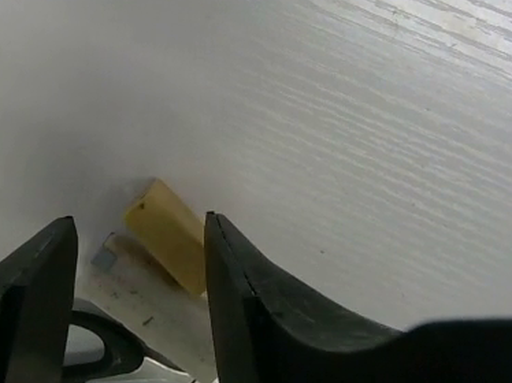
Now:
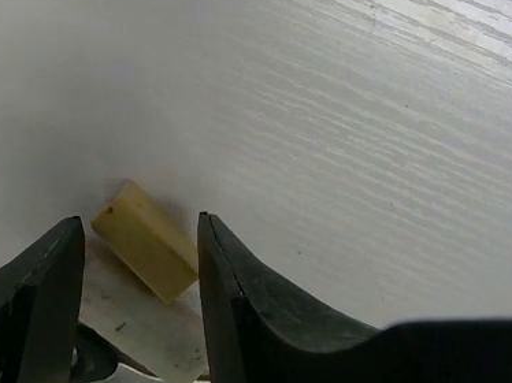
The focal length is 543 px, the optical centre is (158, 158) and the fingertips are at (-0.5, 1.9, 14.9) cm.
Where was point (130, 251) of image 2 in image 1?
[161, 246]
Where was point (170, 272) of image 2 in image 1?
[197, 268]
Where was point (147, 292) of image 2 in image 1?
[175, 287]
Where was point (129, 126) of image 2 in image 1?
[155, 127]
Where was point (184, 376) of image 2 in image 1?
[208, 371]
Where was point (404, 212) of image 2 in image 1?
[426, 213]
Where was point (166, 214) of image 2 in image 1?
[193, 211]
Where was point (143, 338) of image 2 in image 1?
[169, 332]
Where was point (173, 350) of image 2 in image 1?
[198, 345]
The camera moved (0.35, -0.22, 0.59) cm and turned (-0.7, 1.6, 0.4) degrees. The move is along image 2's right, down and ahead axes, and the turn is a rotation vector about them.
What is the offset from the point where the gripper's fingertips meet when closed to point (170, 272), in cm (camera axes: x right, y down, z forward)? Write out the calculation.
In image 1: (197, 268)
Lens distortion: small
Corrected for the turn = (197, 268) rotated by (0.7, -1.6, -0.4) degrees = (182, 261)
Shift in x = 182 - 170 = 12 px
Pixels from centre = 182 - 158 = 24 px
Depth = (focal length * move right - pixels from centre * move ahead) / shift = (543 * 0.35 - 24 * 0.59) / 12 = (190.05 - 14.16) / 12 = 175.89 / 12 = 14.7 cm
Right of the camera = (x - centre x) * depth / focal length = (170 - 158) * 14.7 / 543 = 0.3 cm
Down from the camera = (y - centre y) * depth / focal length = (272 - 158) * 14.7 / 543 = 3.1 cm
From the fingertips = (right, down, depth) - fingertips = (0.3, 3.1, 14.7) - (-0.5, 1.9, 14.9) = (0.8, 1.2, -0.2) cm
Would closing now pinch that exact spot? yes
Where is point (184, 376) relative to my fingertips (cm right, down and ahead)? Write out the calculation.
In image 1: (208, 371)
Lens distortion: small, but the parallax is too slight for a reliable depth
Estimated depth ≈ 16.4 cm
Right of the camera = (x - centre x) * depth / focal length = (184 - 158) * 16.4 / 543 = 0.8 cm
Down from the camera = (y - centre y) * depth / focal length = (376 - 158) * 16.4 / 543 = 6.6 cm
From the fingertips = (right, down, depth) - fingertips = (0.8, 6.6, 16.4) - (-0.5, 1.9, 14.9) = (1.3, 4.7, 1.5) cm
Would closing now pinch that exact spot? no
